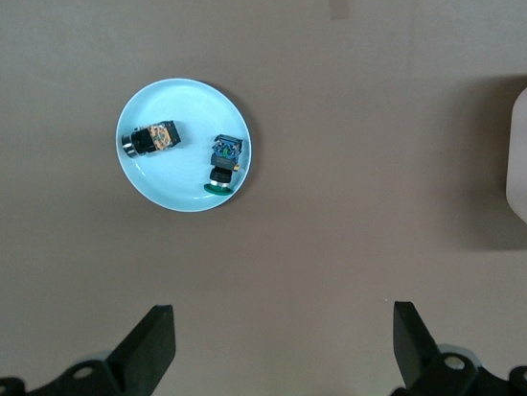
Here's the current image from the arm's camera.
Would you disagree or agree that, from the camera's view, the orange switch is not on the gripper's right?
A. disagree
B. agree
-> B.
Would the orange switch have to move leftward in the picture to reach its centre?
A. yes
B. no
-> B.
